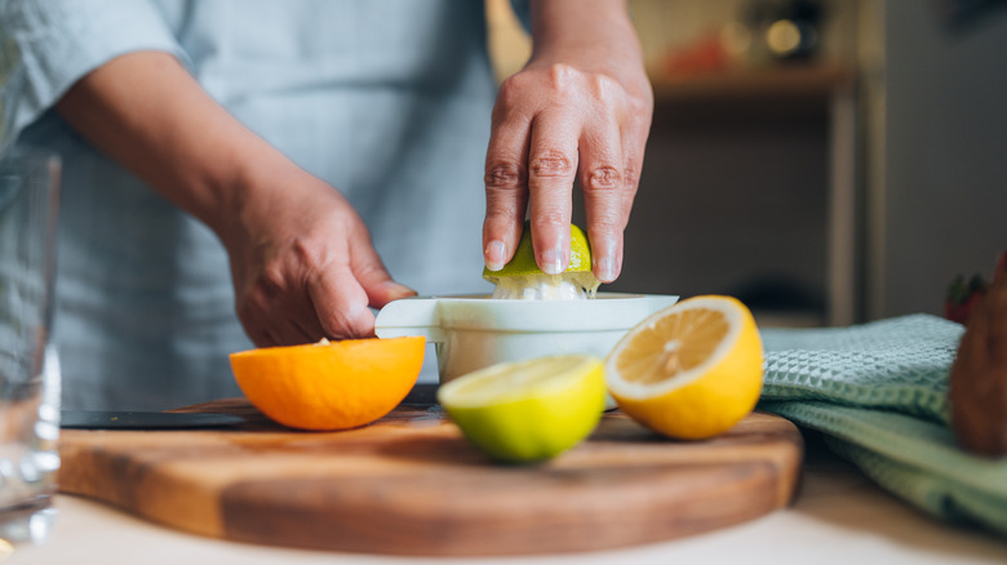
Query: Please estimate how far the white citrus juicer seen at <514, 327> lies from the citrus fruit seen at <331, 381>. Reply in plain English.
Result: ~84 millimeters
Query: Can you tell how far the citrus fruit seen at <331, 381> is from the camera? Reply in plain English.
Result: I'd estimate 447 millimeters.
Query: Give an estimate of the overall length of the citrus fruit seen at <331, 381>. Reply in plain English.
Result: It measures roughly 70 millimeters.
Query: In this picture, how far from the camera is the white citrus juicer? Reply in plain English.
Result: Its depth is about 486 millimeters.
